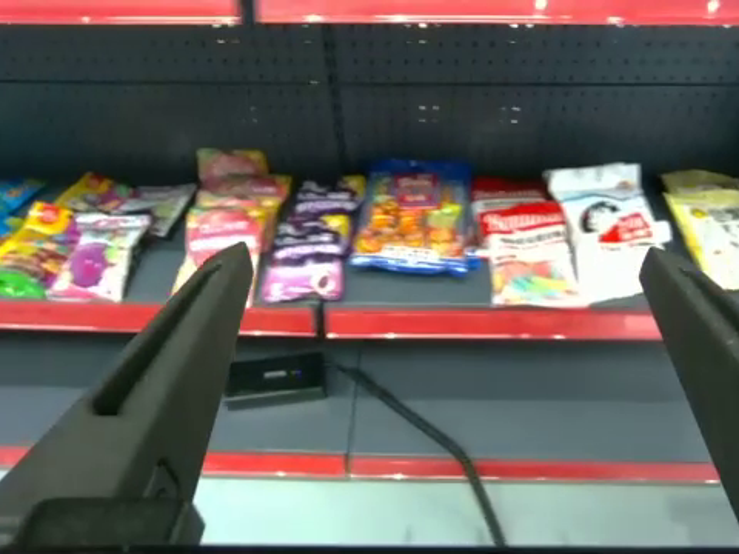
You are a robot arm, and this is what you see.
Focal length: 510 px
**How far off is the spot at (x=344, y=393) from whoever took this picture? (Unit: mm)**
Approximately 1005 millimeters.

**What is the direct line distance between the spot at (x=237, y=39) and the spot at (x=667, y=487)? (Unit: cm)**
Approximately 107.6 centimeters.

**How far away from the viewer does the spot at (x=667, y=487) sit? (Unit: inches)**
Approximately 36.6 inches.

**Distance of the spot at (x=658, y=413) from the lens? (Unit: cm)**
Approximately 93.9 centimeters.

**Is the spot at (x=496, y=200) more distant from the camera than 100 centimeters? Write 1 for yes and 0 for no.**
0

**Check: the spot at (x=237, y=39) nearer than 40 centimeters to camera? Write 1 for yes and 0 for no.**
0

